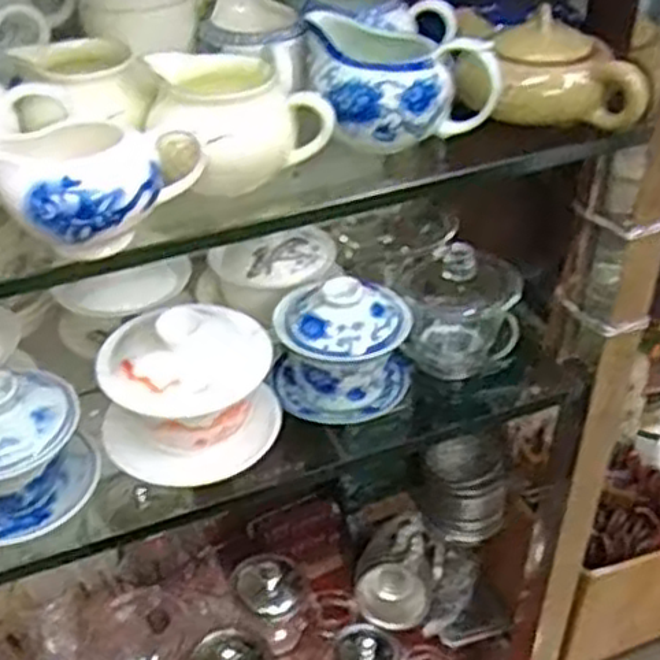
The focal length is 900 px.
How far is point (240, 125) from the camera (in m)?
0.46
